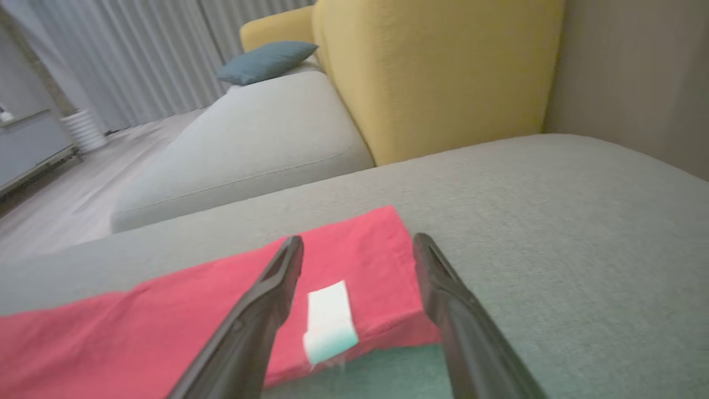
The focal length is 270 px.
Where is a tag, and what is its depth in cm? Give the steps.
Location: (330, 316)
Endpoints: (307, 328), (352, 317)
Size in pixels = √((352 - 307)² + (328 - 317)²) = 46 px
Physical size ≈ 2.6 cm
Depth = focal length · physical size / size in pixels = 270 · 2.6 / 46 = 15.3 cm
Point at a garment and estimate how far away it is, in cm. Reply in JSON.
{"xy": [138, 332], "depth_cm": 17.7}
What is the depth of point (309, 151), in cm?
54.1
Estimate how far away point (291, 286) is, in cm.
9.2
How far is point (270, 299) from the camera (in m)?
0.08
